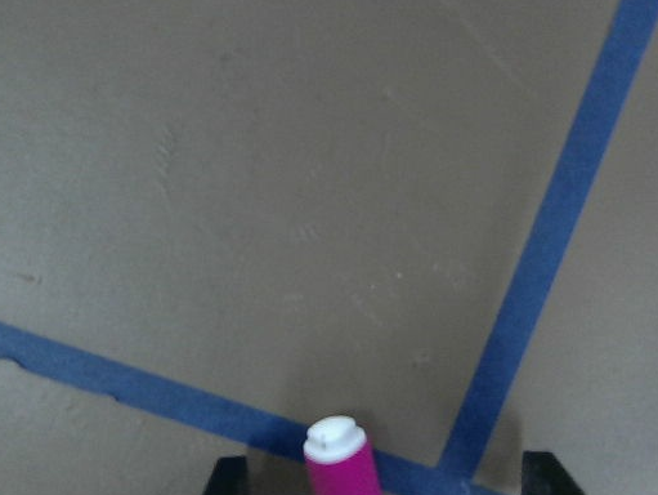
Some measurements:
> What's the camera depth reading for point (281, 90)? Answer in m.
0.142
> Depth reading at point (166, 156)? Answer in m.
0.144
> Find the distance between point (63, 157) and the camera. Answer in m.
0.144
